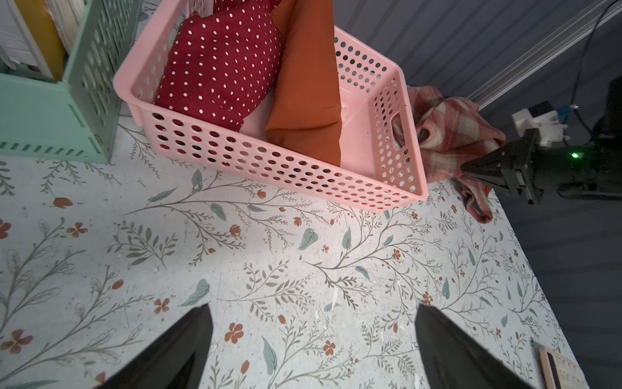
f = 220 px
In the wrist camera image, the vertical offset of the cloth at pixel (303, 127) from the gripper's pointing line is 3.4 centimetres up.
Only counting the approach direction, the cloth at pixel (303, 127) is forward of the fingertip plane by 21.7 centimetres.
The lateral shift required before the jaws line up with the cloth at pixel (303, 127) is 0.8 centimetres to the left.
